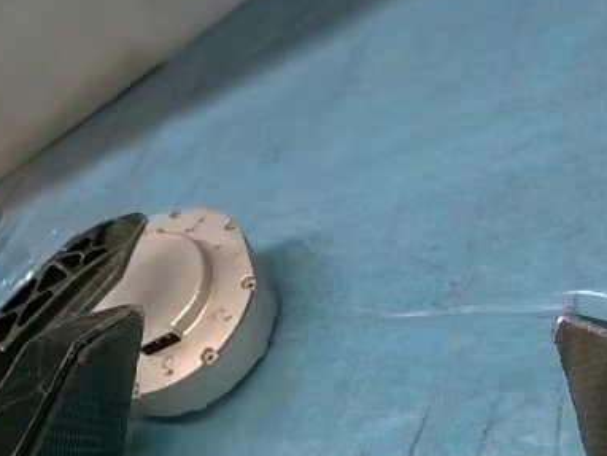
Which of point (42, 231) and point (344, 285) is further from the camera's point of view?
point (42, 231)

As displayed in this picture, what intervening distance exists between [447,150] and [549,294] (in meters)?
0.096

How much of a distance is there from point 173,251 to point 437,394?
13.0cm

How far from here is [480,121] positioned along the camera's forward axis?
0.873 feet

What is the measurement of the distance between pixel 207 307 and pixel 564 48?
0.578ft

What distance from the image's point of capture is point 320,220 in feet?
0.990

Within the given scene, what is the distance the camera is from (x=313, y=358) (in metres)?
0.240

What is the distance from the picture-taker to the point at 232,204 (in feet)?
1.227

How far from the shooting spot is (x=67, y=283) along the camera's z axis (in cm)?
23.5

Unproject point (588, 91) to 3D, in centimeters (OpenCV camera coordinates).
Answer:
(10.3, -4.9, 23.4)

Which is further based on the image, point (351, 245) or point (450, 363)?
point (351, 245)

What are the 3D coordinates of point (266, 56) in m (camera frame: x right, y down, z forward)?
(-0.029, -0.129, 0.481)

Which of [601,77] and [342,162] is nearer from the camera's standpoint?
[601,77]

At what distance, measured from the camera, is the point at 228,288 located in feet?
0.824

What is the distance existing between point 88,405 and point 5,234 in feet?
2.490

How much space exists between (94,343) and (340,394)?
151 millimetres

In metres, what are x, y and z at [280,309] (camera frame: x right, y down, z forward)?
(-0.010, 0.036, 0.275)

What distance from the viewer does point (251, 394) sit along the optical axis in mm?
250

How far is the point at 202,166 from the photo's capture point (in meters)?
0.440

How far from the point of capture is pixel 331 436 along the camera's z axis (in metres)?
0.210

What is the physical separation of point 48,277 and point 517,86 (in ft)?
0.669

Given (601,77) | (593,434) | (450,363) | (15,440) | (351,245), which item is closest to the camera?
(15,440)

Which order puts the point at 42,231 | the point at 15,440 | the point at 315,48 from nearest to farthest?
the point at 15,440 < the point at 315,48 < the point at 42,231
